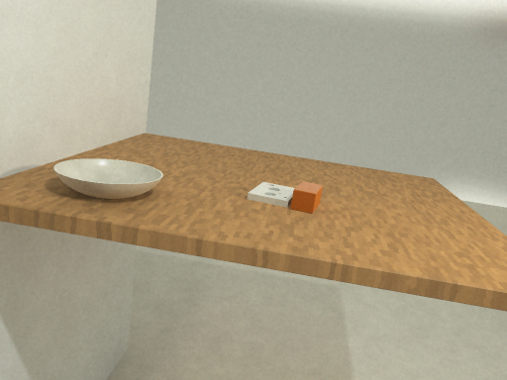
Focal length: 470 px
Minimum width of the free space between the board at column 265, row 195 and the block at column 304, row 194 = 0.7 cm
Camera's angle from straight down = 76°
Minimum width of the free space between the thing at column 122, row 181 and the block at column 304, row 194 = 24.8 cm
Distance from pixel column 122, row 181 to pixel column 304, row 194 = 35.3 cm
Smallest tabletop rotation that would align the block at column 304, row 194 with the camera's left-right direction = 73°
